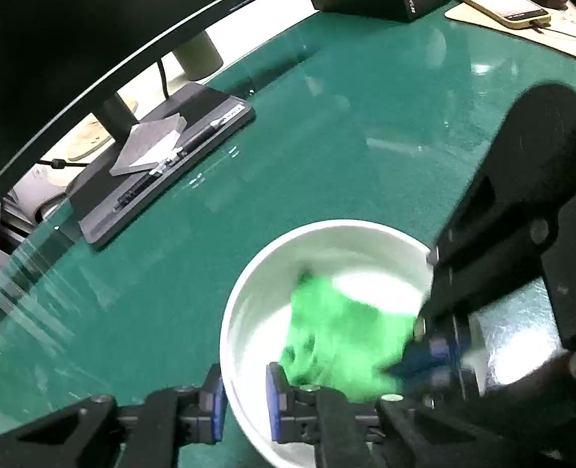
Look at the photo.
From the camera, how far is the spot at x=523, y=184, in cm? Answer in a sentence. From where the picture was taken, the spot at x=523, y=184 is about 9.6 cm away.
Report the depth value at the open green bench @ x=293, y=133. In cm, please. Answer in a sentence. The distance from the camera to the open green bench @ x=293, y=133 is 37.3 cm.
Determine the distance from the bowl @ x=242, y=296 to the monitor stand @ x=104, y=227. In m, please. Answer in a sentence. The bowl @ x=242, y=296 and the monitor stand @ x=104, y=227 are 0.277 m apart.
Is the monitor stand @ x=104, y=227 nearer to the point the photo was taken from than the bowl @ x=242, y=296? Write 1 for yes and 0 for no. 0
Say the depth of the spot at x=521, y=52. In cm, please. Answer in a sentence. The camera is separated from the spot at x=521, y=52 by 34.9 cm.
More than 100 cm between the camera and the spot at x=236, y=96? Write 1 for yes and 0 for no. 0
